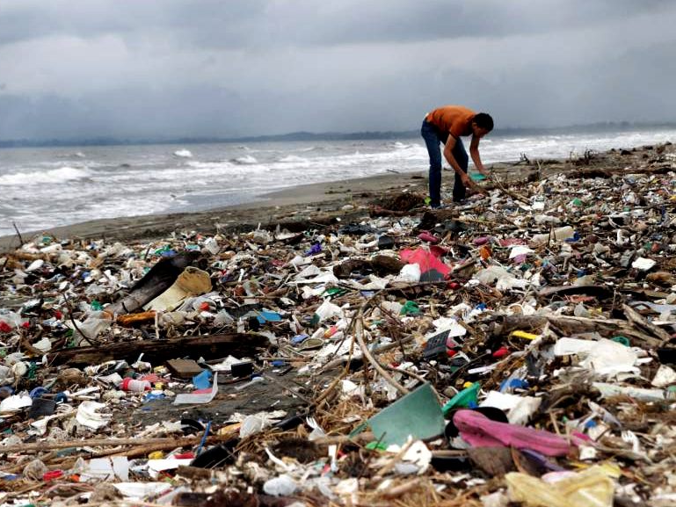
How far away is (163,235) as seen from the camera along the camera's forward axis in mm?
9868

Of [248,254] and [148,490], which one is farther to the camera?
[248,254]

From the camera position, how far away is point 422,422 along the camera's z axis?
234 centimetres

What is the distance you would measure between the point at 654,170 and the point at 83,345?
946cm

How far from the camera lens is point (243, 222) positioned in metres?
9.99

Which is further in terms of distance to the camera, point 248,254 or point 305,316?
point 248,254

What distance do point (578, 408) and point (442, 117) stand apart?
672cm

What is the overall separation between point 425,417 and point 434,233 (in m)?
4.66

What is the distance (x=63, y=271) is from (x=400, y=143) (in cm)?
4856

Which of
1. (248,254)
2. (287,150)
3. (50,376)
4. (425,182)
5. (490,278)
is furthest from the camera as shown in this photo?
(287,150)

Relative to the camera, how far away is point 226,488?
7.11 ft

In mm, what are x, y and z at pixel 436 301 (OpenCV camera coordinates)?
(714, 351, 4457)

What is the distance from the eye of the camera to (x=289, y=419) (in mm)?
2859

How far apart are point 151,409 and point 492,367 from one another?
189cm

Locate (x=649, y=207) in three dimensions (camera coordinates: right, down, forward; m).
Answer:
(3.44, -0.51, 6.78)

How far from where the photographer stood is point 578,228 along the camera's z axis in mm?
6337

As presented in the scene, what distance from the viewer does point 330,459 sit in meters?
2.32

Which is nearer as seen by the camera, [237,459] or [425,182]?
[237,459]

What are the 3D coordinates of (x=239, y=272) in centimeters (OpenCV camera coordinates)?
(-98, 19, 615)

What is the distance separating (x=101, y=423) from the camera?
10.9 ft

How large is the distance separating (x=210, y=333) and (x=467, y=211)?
14.1 feet

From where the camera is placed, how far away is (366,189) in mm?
15238

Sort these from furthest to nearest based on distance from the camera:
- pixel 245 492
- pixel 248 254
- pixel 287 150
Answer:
1. pixel 287 150
2. pixel 248 254
3. pixel 245 492
